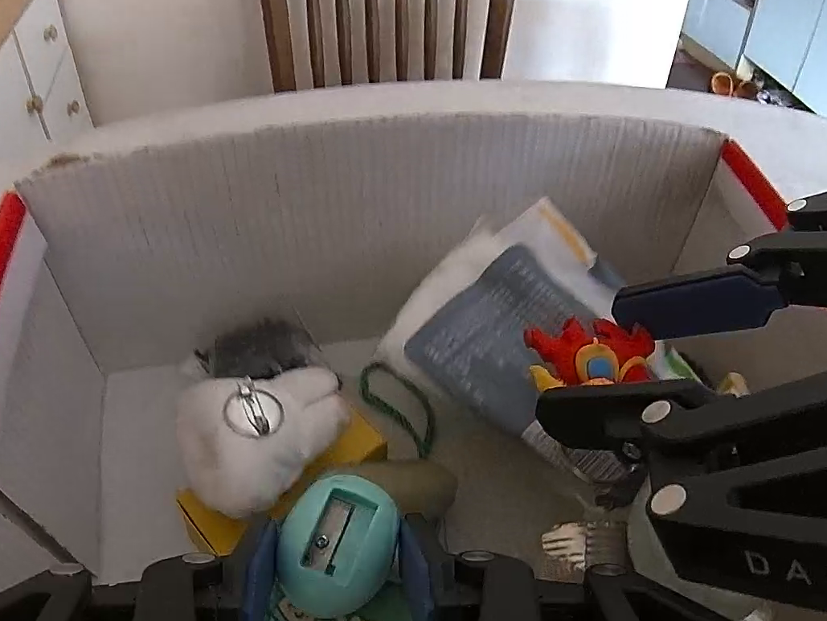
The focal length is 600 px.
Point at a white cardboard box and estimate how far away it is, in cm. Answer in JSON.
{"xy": [344, 188], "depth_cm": 20.8}
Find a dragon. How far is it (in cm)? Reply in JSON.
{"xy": [589, 353], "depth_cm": 16.2}
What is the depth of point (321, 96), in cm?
40.7
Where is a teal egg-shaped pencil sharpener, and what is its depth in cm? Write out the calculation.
Pixel: (340, 546)
Endpoints: (322, 617), (350, 475)
Span in pixels = √((350 - 322)² + (617 - 475)²) = 145 px
Actual span ≈ 3.7 cm
Depth = focal length × actual span / span in pixels = 600 × 3.7 / 145 = 15.3 cm
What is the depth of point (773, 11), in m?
1.605
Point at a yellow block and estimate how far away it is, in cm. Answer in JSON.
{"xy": [215, 518], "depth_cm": 18.9}
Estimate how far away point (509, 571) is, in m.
0.099
